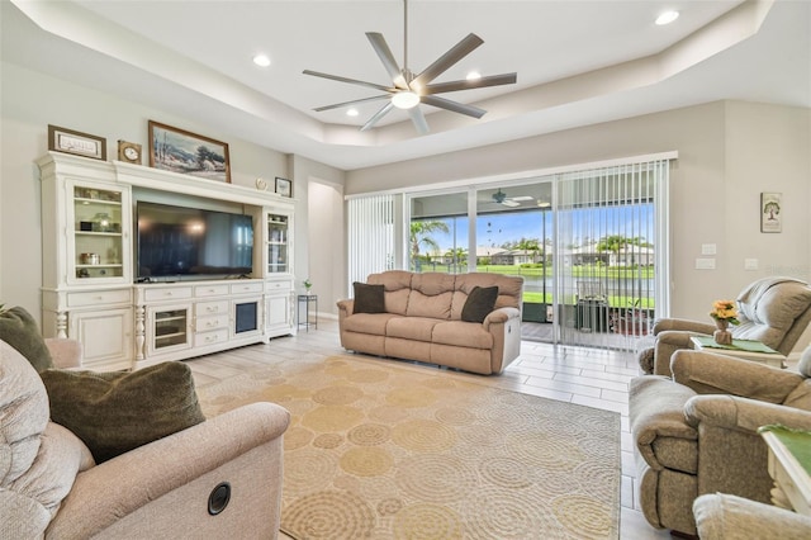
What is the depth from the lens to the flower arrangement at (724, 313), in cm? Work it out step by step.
Edge pixels: (710, 312), (737, 312)
Real span parallel to the image plane: about 17.6 cm
Span in pixels = 737 - 710 = 27 px
Focal length: about 350 px
Depth = focal length * real span / span in pixels = 350 * 17.6 / 27 = 228.1 cm
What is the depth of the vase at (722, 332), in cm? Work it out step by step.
Edge pixels: (723, 319), (723, 345)
Real span parallel to the image plane: about 16.0 cm
Span in pixels = 345 - 319 = 26 px
Depth = focal length * real span / span in pixels = 350 * 16.0 / 26 = 215.4 cm
